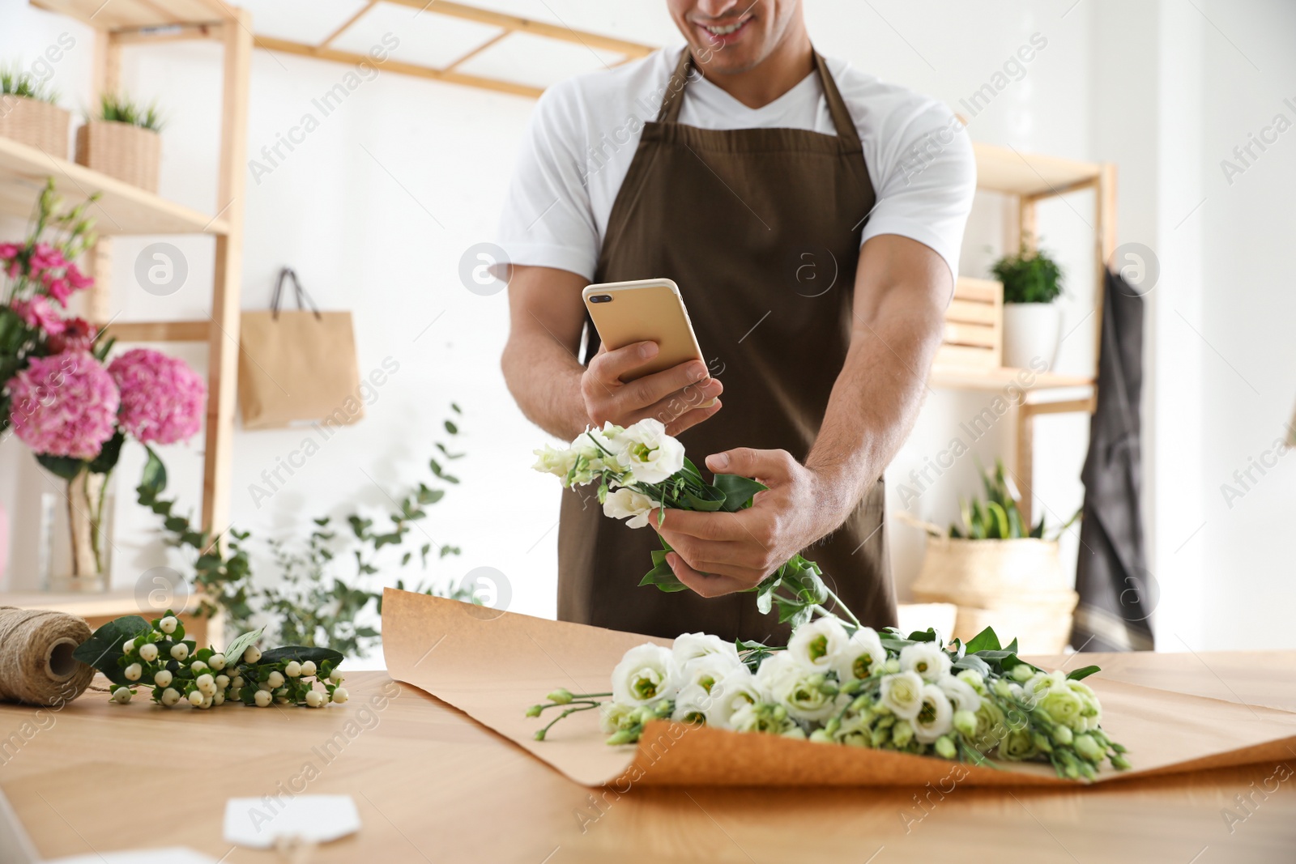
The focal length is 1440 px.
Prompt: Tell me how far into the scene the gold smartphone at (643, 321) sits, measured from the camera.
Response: 4.8 feet

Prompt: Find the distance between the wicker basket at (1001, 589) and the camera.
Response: 10.2 feet

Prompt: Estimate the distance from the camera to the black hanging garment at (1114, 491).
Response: 10.8 feet

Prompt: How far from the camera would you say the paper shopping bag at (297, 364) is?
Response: 9.3 feet

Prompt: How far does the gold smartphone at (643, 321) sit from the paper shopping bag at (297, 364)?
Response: 5.1 feet

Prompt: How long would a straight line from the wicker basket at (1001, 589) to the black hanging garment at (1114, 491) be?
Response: 1.3 feet

